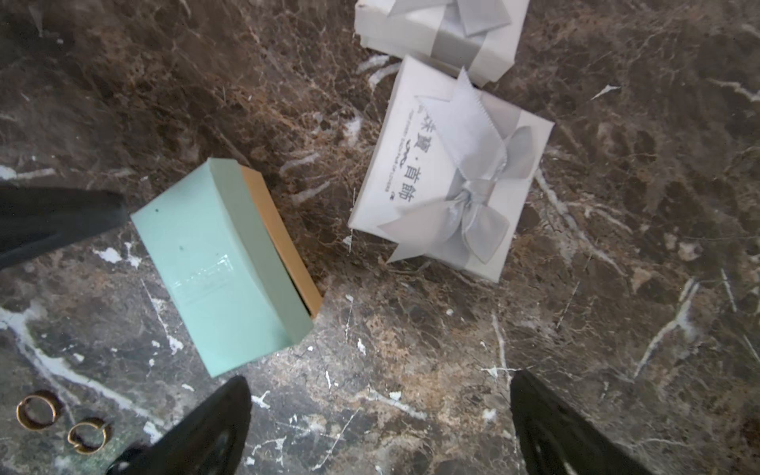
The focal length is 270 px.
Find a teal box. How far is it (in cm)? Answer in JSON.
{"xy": [214, 264], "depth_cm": 11.5}
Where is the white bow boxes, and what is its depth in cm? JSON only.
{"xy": [448, 173], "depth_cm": 11.5}
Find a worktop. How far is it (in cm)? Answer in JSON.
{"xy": [616, 206], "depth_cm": 16.4}
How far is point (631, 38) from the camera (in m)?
0.157
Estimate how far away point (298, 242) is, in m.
0.152
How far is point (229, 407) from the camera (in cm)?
8.3
